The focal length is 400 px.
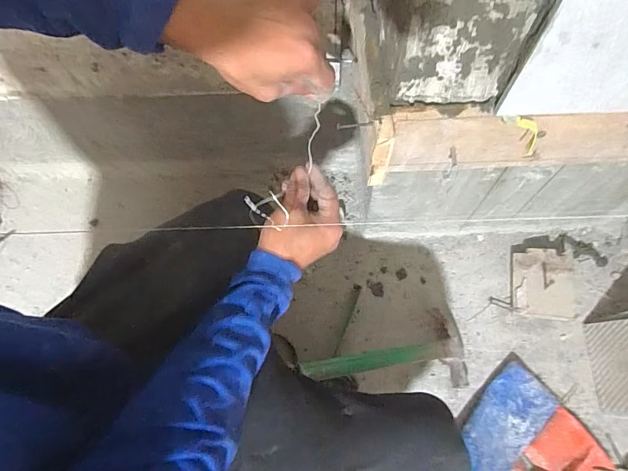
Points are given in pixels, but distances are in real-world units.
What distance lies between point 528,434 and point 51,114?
94.7cm

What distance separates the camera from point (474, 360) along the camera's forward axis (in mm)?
670

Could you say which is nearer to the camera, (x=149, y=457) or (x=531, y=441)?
(x=149, y=457)

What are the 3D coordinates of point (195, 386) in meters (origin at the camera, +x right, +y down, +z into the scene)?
(-0.094, 0.121, 0.318)

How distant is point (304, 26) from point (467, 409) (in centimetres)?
60.0

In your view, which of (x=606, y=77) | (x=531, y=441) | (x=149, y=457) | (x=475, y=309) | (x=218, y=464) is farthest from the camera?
(x=475, y=309)

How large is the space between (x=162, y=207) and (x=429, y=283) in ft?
1.827

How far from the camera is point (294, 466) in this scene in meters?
0.371

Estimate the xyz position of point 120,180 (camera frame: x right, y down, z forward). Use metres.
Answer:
(-0.405, -0.116, 0.851)

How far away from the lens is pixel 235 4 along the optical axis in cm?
30.9

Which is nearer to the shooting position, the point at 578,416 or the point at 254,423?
the point at 254,423

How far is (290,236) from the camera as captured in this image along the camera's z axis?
392 mm

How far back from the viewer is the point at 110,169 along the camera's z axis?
33.20 inches

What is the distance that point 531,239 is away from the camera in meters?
0.735

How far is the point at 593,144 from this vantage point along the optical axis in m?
0.446

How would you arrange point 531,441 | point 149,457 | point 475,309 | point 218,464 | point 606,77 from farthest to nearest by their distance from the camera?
1. point 475,309
2. point 531,441
3. point 606,77
4. point 218,464
5. point 149,457

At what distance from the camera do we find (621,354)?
0.617 meters

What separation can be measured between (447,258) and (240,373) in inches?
20.07

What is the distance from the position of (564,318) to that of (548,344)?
0.051 meters

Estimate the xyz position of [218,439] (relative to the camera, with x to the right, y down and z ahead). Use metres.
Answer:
(-0.074, 0.159, 0.309)

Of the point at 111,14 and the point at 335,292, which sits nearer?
the point at 111,14

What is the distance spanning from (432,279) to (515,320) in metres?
0.155

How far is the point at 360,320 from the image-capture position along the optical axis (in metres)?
0.703
